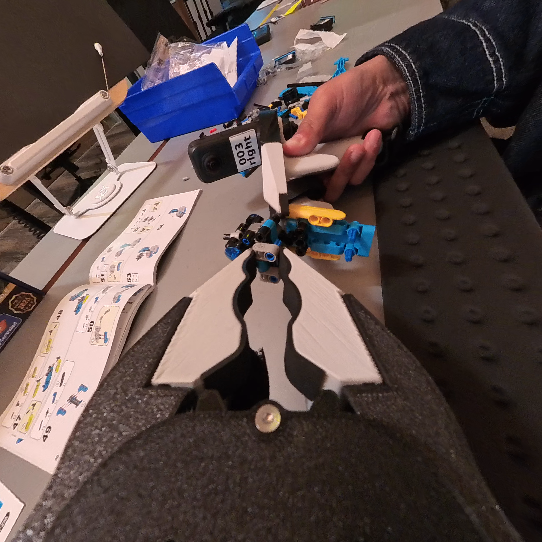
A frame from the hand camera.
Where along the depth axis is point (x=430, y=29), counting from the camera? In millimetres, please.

I'd say 188 millimetres.

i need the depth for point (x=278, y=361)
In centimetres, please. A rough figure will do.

Roughly 19 centimetres from the viewpoint.

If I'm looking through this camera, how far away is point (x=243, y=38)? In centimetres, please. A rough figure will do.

That's 52 centimetres.

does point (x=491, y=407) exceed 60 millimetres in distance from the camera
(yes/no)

Yes.

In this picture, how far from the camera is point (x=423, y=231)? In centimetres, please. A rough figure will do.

Somewhere near 18 centimetres.

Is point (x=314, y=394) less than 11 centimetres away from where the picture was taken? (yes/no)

Yes.

